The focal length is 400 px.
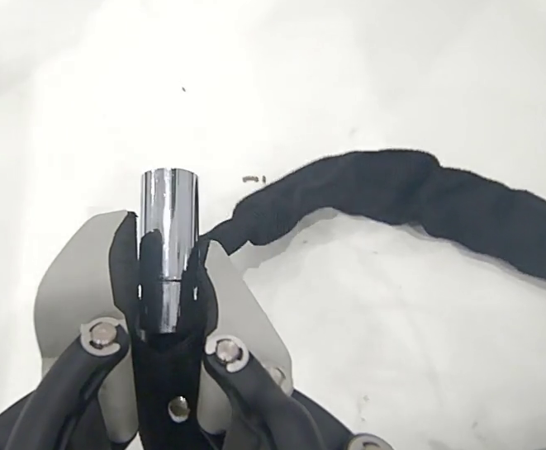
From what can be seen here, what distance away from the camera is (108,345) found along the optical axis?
8.0 cm

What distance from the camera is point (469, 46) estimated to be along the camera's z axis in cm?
25.3

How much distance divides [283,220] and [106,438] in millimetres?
123

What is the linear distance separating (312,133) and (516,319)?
0.407 feet

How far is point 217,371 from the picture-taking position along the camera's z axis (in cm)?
8.3

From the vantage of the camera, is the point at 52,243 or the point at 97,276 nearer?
the point at 97,276

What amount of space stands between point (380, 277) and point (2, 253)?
0.626ft

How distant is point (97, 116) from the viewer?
22.9 cm

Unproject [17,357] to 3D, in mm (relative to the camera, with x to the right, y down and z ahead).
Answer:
(-119, 63, 161)

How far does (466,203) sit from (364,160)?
4.5cm

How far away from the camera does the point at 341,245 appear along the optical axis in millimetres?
195

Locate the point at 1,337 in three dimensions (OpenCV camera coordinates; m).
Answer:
(-0.131, 0.055, 0.166)

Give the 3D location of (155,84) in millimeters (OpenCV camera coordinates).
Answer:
(-71, -88, 241)

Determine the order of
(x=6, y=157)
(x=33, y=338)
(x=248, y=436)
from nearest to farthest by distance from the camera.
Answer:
(x=248, y=436)
(x=33, y=338)
(x=6, y=157)

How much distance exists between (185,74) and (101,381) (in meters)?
0.21

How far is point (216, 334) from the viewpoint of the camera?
92 mm

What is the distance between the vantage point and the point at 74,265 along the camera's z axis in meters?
0.10

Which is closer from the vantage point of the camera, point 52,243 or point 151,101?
point 52,243

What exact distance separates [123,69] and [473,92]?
0.20 metres

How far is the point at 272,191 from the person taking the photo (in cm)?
18.7

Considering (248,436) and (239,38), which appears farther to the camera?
(239,38)

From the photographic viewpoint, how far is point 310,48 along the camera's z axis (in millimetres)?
253

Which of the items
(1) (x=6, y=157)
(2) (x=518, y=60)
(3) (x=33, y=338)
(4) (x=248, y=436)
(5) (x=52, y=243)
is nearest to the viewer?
(4) (x=248, y=436)
